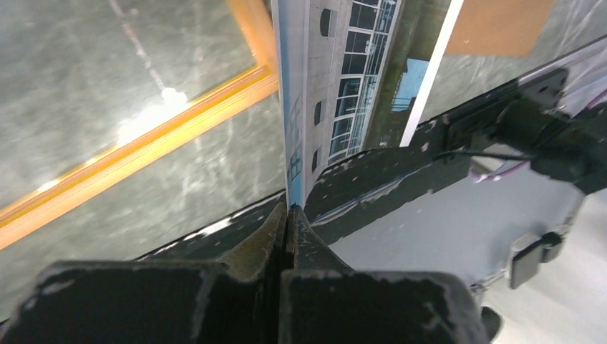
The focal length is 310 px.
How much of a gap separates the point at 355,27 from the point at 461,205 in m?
0.37

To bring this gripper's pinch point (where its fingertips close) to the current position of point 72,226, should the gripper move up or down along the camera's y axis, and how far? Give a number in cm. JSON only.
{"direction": "down", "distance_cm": 2.8}

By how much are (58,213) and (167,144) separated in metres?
0.10

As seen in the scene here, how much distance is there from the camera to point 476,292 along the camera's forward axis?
0.69 m

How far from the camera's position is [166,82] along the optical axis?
0.23 meters

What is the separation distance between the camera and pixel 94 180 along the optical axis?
0.23 meters

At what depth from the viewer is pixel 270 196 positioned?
0.33 metres

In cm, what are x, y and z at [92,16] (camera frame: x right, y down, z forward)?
(-13.4, -10.0, 19.4)

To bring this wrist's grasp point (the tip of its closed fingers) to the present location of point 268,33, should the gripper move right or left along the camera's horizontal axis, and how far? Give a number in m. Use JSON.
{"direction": "left", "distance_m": 0.020}

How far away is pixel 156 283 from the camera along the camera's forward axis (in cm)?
3.3

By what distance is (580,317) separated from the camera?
0.97 m

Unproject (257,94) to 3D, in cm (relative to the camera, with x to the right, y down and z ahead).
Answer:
(-3.8, -6.6, 25.9)

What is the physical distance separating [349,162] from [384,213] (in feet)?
0.37

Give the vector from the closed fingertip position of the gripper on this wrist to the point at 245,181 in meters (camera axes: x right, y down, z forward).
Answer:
(-0.051, -0.010, 0.158)

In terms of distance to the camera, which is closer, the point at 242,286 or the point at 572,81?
the point at 242,286

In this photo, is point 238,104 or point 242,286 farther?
point 238,104

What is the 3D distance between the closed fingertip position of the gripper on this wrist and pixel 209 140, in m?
0.15

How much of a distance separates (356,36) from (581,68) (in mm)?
391

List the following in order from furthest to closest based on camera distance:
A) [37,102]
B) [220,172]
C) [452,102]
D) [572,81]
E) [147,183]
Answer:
[572,81] > [452,102] > [220,172] > [147,183] > [37,102]

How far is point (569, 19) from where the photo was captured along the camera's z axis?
369 mm

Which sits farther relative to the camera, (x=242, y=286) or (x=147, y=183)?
(x=147, y=183)

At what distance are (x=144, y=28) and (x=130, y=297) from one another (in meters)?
0.23

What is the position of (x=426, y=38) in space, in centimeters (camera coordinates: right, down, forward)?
(12.0, -13.1, 29.6)

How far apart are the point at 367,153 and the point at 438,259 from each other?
0.32 meters

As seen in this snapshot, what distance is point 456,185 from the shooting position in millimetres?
455

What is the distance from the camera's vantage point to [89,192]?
0.774 ft

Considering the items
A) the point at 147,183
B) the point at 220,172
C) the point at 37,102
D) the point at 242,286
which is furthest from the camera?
the point at 220,172
